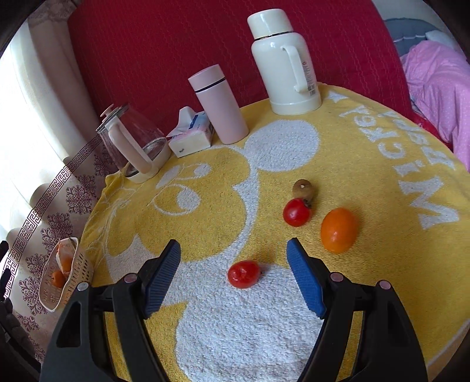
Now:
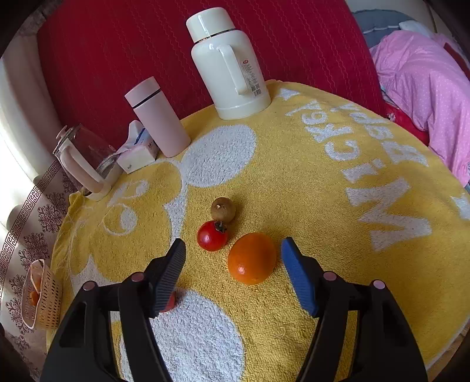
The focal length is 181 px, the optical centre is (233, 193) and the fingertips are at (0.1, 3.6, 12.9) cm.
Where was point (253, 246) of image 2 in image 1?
[343, 218]
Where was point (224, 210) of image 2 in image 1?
[308, 190]
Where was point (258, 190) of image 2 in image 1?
[329, 177]
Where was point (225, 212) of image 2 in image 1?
[308, 191]
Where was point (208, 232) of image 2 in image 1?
[295, 209]
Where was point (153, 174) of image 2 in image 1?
[213, 158]
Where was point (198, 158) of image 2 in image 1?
[264, 146]
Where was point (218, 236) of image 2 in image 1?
[304, 212]
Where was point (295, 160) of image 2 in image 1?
[356, 155]
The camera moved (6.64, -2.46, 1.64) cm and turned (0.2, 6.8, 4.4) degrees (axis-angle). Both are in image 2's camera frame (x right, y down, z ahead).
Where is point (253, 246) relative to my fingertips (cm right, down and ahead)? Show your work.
Same point in image 1: (343, 218)
Lens distortion: too large to triangulate
Estimated depth: about 12.8 cm
Right of the camera = (x - centre x) * depth / focal length = (253 - 233) * 12.8 / 181 = 1.4 cm
Down from the camera = (y - centre y) * depth / focal length = (246 - 193) * 12.8 / 181 = 3.7 cm
From the fingertips = (right, down, depth) - fingertips = (1.4, 3.7, 12.8) - (0.1, 3.6, 12.9) = (1.3, 0.1, -0.1) cm
Between the fingers? yes
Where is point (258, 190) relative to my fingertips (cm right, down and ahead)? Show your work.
Same point in image 1: (329, 177)
Lens distortion: too large to triangulate
Estimated depth: about 20.1 cm
Right of the camera = (x - centre x) * depth / focal length = (258 - 233) * 20.1 / 181 = 2.8 cm
Down from the camera = (y - centre y) * depth / focal length = (190 - 193) * 20.1 / 181 = -0.3 cm
From the fingertips = (right, down, depth) - fingertips = (2.8, -0.3, 20.1) - (0.1, 3.6, 12.9) = (2.7, -3.9, 7.2) cm
Between the fingers? no
